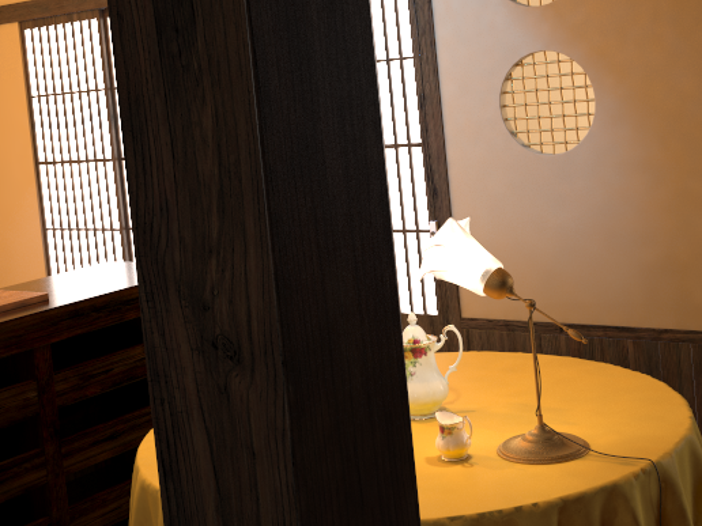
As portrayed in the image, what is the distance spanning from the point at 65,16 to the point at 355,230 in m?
6.09

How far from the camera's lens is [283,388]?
0.64 metres

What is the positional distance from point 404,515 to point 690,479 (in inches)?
82.3

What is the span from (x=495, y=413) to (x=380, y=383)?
2.28m

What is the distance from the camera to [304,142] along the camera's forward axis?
0.64 metres

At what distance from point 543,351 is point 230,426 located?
14.6 feet

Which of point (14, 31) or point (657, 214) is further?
point (14, 31)

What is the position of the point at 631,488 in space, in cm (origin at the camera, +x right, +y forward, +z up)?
(55, 245, -44)

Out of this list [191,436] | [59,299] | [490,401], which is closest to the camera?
[191,436]

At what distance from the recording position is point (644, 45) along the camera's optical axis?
453cm

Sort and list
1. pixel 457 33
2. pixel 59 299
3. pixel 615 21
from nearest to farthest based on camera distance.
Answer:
pixel 59 299 < pixel 615 21 < pixel 457 33

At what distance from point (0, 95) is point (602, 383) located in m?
4.76

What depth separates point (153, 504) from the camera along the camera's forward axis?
2.67m

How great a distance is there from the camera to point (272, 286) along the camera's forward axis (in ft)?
2.07

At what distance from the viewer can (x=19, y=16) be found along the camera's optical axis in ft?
21.7

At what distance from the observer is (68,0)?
20.9 feet

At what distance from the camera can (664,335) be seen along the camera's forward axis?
15.4 ft

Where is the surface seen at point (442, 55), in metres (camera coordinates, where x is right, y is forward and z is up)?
(0.39, 5.05, 0.88)

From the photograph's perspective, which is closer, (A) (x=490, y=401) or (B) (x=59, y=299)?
(A) (x=490, y=401)

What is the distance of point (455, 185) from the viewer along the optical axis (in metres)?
5.14

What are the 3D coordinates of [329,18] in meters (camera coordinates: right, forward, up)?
(-0.01, 0.66, 0.14)

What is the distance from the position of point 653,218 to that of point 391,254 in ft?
13.4

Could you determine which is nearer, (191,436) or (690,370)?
(191,436)
